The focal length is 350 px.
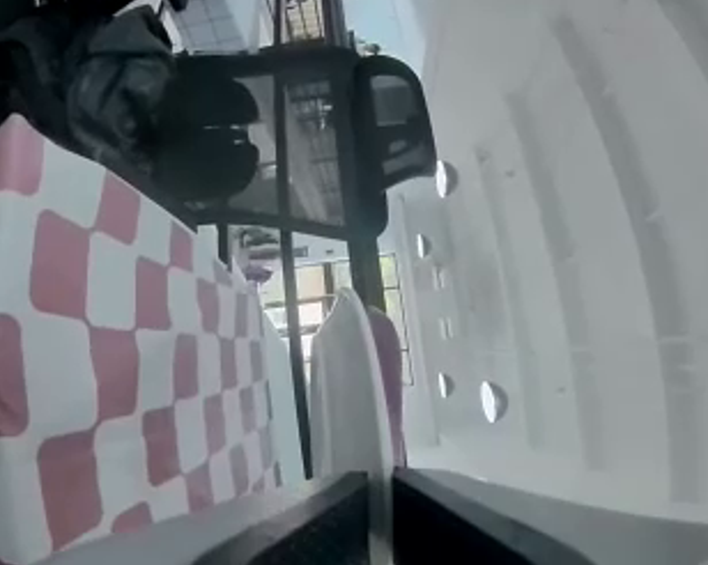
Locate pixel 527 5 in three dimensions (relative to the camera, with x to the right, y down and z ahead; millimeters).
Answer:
(1970, -3270, 3223)

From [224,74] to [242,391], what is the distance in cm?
74.7

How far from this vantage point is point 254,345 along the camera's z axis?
73.5 cm

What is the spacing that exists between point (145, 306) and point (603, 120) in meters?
4.406

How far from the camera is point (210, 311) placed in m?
0.557

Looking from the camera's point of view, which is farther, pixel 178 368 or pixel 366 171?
pixel 366 171

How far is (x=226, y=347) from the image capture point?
1.962 ft

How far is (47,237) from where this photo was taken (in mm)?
247

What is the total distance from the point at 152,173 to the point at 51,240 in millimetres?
451

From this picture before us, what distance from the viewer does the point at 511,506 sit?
0.073 meters

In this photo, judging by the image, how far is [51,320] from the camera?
24.1 cm

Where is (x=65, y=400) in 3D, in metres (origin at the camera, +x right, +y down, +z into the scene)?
(-0.248, 0.097, 0.238)

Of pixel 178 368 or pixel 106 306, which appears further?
pixel 178 368

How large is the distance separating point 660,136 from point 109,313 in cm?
398.0

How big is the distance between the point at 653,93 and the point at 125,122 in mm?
3938

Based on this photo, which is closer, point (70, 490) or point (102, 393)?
point (70, 490)

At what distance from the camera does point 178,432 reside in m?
0.398

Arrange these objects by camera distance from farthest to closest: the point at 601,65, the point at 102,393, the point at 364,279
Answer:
the point at 601,65
the point at 364,279
the point at 102,393

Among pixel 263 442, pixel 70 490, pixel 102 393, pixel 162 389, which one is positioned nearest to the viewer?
pixel 70 490

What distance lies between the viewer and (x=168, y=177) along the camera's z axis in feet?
2.274

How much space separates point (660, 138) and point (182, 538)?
398.0 cm

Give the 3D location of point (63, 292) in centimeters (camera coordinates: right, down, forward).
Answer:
(-25.9, 0.5, 25.9)

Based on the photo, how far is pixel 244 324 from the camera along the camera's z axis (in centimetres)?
70.5
